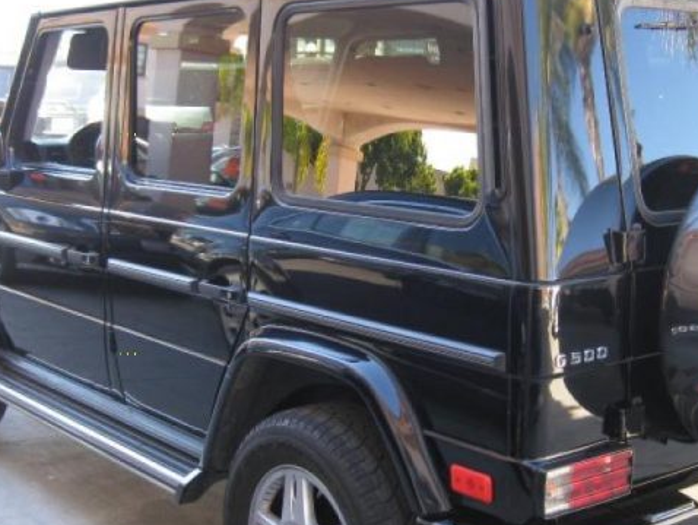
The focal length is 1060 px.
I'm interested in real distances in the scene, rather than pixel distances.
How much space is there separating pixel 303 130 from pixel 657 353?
118cm

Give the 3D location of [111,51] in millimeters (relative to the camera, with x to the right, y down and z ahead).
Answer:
(-850, -755, 3863)

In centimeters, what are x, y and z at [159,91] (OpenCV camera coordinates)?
(-65, -59, 370)

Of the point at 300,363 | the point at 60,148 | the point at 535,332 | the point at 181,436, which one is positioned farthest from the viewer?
the point at 60,148

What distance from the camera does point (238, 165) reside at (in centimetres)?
324

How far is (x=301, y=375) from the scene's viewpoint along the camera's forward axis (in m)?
2.97

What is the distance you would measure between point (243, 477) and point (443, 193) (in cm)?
105

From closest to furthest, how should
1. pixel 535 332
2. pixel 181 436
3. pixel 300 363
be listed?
pixel 535 332 < pixel 300 363 < pixel 181 436

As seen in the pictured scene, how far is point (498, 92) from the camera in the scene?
2.44 metres

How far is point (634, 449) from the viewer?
8.58 ft

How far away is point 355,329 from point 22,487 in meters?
2.42

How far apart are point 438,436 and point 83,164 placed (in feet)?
6.84

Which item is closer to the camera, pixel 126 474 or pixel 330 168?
pixel 330 168

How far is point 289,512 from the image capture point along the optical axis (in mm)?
2952

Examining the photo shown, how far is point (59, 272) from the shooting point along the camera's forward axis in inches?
164

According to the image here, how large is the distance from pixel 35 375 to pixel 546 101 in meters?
2.78

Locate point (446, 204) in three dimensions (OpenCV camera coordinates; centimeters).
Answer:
(24, -15, 264)

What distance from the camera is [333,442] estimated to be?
2.74 meters

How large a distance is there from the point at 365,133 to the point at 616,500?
3.87 ft

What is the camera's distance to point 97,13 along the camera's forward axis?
13.0 feet

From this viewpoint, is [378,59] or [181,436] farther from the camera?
[181,436]

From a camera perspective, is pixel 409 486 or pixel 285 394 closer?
pixel 409 486

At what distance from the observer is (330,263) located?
9.38 feet
